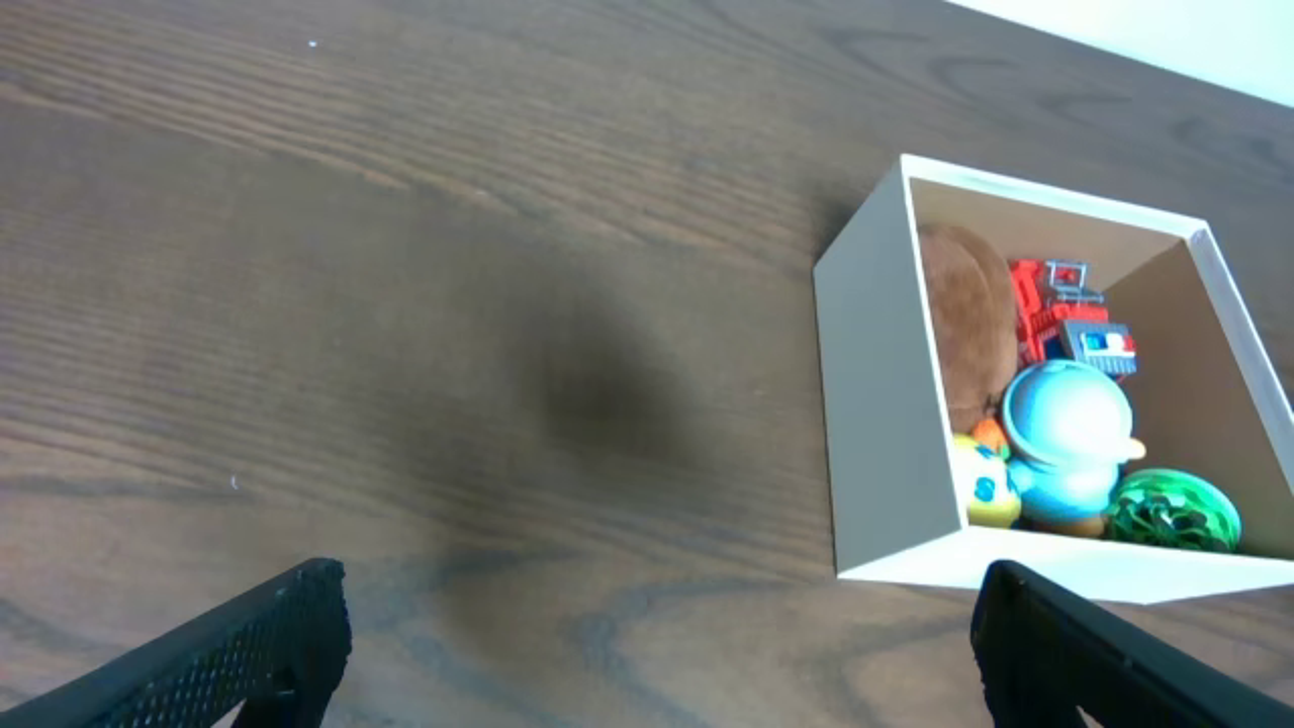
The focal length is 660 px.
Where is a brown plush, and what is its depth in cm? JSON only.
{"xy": [967, 274], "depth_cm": 31.1}
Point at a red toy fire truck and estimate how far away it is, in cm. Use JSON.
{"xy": [1066, 330], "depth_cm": 33.8}
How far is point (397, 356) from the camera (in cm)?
32.2
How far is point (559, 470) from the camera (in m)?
0.316
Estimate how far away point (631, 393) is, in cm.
34.3
